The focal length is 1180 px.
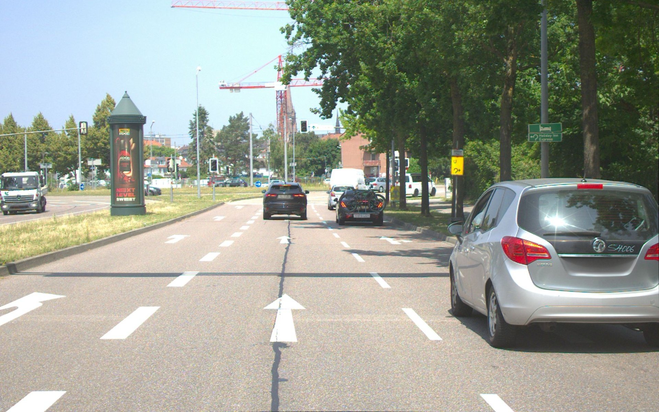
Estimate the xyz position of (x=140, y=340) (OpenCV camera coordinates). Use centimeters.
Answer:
(-182, 134, 1142)

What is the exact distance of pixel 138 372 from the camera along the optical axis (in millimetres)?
9480

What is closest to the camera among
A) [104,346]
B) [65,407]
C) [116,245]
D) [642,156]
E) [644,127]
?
[65,407]

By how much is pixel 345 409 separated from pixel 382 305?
6888 millimetres

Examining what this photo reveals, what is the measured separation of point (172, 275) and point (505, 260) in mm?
9455

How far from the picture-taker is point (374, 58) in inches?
1746

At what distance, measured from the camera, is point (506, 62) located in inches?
1380

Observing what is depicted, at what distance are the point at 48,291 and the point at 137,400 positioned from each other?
8.51m

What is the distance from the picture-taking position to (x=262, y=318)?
13.3m

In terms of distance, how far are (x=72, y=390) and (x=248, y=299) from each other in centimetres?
684

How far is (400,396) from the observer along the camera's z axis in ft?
27.8

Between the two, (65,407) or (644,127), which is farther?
(644,127)

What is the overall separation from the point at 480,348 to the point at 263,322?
9.24ft

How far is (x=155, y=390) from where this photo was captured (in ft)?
28.5

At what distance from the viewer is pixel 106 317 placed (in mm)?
13326

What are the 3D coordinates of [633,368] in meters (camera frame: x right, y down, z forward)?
(2.55, 1.38, 9.80)

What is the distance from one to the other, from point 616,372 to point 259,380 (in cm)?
295

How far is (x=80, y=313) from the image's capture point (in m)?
13.7

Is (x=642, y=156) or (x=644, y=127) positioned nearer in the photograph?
(x=644, y=127)

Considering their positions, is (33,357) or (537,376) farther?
(33,357)

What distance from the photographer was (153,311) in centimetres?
1400

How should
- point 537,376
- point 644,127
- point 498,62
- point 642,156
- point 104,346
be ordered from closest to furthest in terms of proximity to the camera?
point 537,376 < point 104,346 < point 498,62 < point 644,127 < point 642,156

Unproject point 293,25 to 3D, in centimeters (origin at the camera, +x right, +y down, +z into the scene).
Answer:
(-116, -595, 4002)
